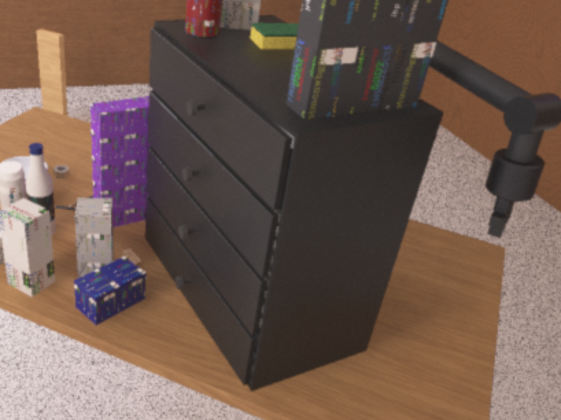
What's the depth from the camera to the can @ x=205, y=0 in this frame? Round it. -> 4 ft
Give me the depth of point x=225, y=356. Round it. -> 4 ft
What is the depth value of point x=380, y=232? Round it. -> 4 ft
